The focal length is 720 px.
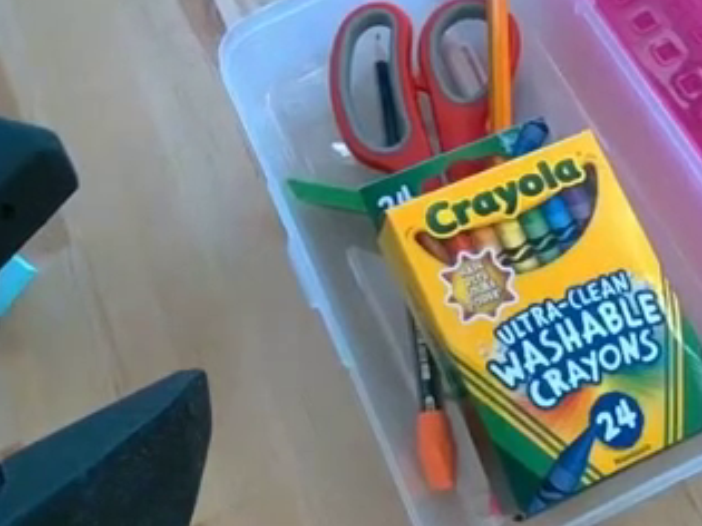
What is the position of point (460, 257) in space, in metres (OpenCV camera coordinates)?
(0.032, -0.002, 0.208)

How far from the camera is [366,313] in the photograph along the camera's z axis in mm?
273

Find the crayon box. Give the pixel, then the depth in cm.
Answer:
(549, 326), 20.1 cm

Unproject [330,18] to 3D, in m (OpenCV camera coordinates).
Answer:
(-0.007, -0.098, 0.294)

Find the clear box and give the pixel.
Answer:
(384, 388)

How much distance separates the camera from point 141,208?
1.025 feet

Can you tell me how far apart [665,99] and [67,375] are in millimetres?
257

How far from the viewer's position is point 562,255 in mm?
207

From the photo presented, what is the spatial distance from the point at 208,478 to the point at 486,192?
0.471ft

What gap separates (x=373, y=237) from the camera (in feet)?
0.930

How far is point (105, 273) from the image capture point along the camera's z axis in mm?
304

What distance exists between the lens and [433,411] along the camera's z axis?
0.797 feet

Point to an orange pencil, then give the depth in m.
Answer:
[498,36], 0.266 m

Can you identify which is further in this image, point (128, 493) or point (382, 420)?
point (382, 420)

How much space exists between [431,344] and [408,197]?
1.94 inches

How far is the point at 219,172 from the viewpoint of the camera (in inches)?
12.19

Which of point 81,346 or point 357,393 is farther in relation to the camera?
point 81,346

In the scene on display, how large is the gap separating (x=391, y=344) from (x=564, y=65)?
12.9 centimetres

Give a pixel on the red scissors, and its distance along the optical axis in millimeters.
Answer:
[413,81], 277 millimeters

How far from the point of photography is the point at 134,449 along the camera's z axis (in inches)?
3.34

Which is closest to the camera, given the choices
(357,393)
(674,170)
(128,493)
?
(128,493)
